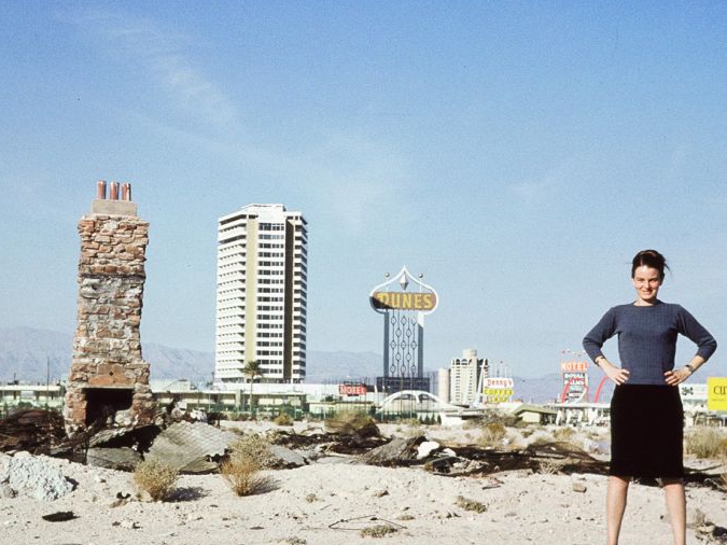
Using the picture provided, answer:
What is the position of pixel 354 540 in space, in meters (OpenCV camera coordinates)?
(-0.08, 2.33, 8.94)

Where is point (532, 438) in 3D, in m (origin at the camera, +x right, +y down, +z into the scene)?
(4.19, 4.15, 26.03)

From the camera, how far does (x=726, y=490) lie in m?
12.2

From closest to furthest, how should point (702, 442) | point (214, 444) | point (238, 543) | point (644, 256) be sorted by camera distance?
1. point (644, 256)
2. point (238, 543)
3. point (214, 444)
4. point (702, 442)

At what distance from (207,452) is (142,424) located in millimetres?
1436

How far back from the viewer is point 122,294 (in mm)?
15271

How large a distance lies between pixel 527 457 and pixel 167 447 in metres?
4.94

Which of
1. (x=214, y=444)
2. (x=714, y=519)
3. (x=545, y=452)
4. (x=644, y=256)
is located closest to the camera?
(x=644, y=256)

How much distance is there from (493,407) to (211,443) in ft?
153

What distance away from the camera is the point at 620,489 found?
688 centimetres

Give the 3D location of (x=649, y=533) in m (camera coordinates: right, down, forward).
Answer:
(2.56, 2.34, 9.47)

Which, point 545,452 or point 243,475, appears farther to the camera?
point 545,452

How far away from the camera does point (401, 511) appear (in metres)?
10.5

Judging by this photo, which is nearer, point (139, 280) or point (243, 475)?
point (243, 475)

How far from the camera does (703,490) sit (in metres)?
12.3

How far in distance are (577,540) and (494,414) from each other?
31.2 m

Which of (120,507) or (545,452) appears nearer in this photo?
(120,507)

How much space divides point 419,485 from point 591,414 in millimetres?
48003

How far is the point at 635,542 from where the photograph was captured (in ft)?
29.0

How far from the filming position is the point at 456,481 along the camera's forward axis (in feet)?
39.6

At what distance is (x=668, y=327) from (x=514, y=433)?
22199 millimetres

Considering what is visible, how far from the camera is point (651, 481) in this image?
12571 millimetres

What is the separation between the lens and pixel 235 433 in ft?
50.6
